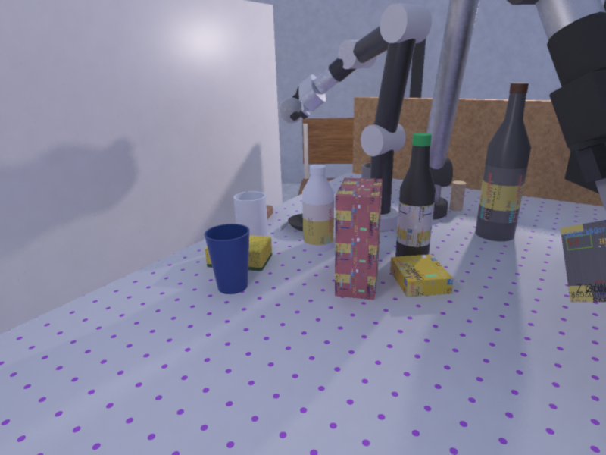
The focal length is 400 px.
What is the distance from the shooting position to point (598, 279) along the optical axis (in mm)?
438

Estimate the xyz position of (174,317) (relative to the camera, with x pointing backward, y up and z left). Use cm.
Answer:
(-59.1, -13.4, 19.1)

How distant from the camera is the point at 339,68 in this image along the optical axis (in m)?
0.95

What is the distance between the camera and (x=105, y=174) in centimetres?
95.6

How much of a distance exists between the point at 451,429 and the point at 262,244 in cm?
43.4

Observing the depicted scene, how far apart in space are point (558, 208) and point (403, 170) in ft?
1.52

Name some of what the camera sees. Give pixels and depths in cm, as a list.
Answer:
- cup (229,256): 61.3 cm
- ball (289,109): 102.9 cm
- bottle (318,211): 75.2 cm

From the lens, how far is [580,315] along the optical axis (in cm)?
57.0

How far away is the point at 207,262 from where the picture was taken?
2.404ft

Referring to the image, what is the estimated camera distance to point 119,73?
937 millimetres

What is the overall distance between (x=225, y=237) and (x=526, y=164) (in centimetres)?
57.8

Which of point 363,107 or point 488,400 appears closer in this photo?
point 488,400

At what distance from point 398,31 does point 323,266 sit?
1.434 ft

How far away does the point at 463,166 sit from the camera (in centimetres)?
119.4

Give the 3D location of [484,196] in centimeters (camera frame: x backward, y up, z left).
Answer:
(-80.3, 6.2, -36.6)

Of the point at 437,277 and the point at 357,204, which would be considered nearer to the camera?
the point at 357,204

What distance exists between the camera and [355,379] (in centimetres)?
46.5
